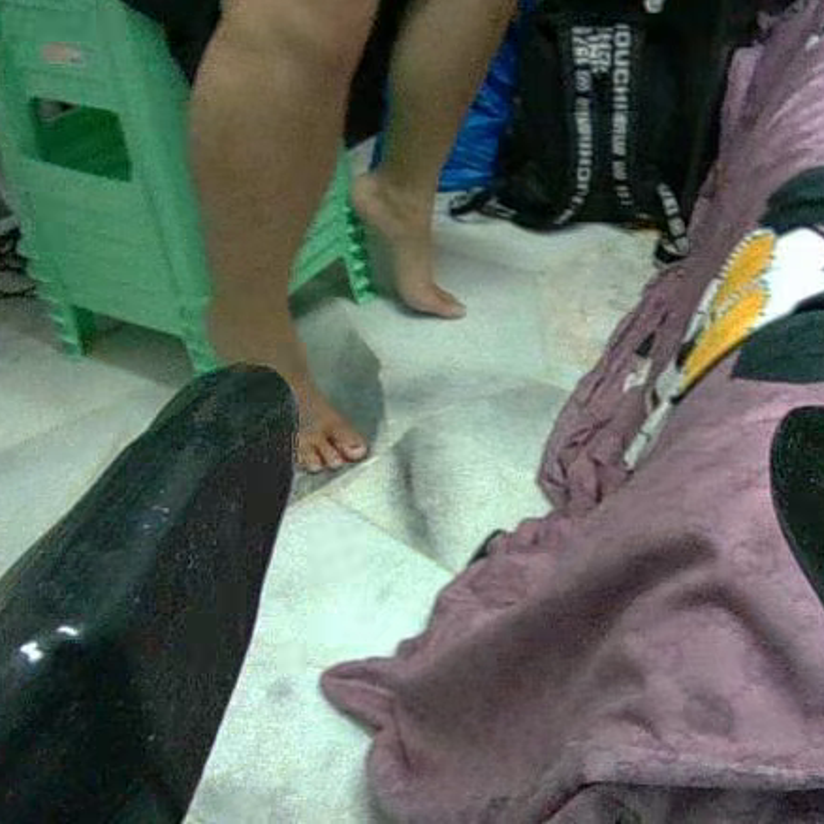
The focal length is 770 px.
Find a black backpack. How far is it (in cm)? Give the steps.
Pixel: (593, 151)
Endpoints: (572, 222), (622, 2)
Size in pixels = √((622 − 572)² + (222 − 2)²) = 226 px
Actual size ≈ 34.0 cm
Distance = focal length × actual size ÷ size in pixels = 770 × 34.0 ÷ 226 = 115.8 cm
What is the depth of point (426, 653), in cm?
63.5
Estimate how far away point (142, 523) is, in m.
0.06
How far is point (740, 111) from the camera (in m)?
1.17
